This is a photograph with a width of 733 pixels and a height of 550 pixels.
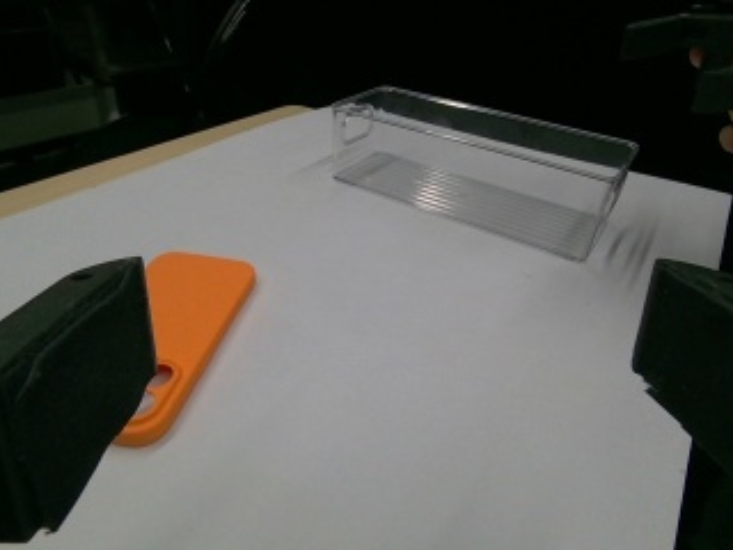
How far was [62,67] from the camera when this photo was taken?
5.944ft

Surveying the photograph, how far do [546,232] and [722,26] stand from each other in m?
0.178

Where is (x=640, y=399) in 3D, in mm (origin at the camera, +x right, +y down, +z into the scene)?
(154, 70, 280)

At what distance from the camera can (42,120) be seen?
1.595 m

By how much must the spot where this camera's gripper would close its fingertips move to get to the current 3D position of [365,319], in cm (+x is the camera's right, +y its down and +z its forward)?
(-1.0, 2.2, 20.9)

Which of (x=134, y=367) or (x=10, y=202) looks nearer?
(x=134, y=367)

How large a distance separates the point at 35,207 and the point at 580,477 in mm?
452

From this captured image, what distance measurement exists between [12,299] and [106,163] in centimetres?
28.9

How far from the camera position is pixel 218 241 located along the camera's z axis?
1.279ft

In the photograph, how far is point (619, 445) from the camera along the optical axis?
9.96 inches

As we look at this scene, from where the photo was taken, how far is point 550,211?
39.9 centimetres

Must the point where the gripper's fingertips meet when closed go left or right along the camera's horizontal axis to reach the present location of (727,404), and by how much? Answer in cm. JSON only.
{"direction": "right", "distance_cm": 4.0}

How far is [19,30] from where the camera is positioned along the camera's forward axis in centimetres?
163.7

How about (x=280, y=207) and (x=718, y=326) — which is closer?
(x=718, y=326)

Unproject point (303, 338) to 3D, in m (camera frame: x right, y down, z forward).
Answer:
(-0.039, 0.039, 0.304)

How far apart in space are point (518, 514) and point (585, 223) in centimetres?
24.8

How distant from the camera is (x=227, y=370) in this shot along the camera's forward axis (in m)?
0.276

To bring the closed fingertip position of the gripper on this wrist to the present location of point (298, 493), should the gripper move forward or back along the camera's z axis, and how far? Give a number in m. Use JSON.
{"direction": "forward", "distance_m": 0.105}

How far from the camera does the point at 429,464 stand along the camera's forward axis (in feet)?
0.774

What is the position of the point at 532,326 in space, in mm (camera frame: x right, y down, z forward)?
(109, 34, 328)

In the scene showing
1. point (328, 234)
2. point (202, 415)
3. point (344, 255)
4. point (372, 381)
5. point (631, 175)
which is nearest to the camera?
point (202, 415)

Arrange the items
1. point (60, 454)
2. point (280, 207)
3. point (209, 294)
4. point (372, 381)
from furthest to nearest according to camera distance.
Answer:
point (280, 207), point (209, 294), point (372, 381), point (60, 454)

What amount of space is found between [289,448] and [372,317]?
0.366 feet

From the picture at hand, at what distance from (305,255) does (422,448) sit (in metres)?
0.186

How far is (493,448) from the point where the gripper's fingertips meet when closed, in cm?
16.4

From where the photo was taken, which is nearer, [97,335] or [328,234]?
[97,335]

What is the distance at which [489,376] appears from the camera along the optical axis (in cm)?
28.8
